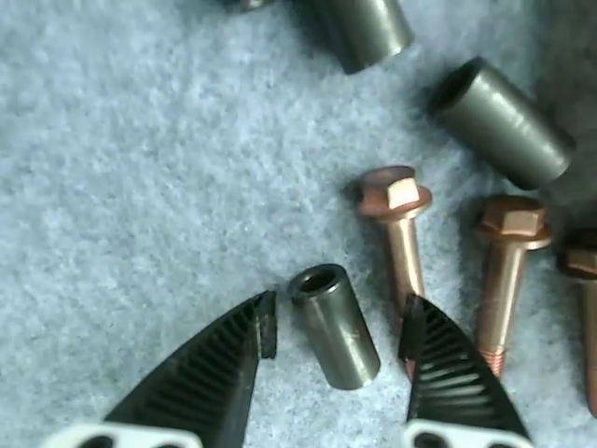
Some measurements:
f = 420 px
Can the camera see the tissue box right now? Nope
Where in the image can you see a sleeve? 334,328
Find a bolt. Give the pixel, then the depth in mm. 399,225, 110 millimetres
